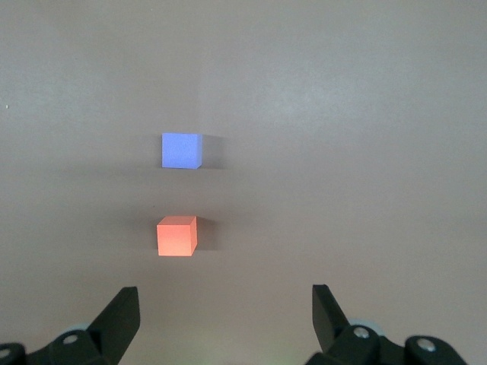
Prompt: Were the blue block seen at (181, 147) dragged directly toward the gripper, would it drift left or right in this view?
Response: Right.

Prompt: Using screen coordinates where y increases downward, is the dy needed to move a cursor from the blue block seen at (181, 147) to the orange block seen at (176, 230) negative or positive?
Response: Positive.

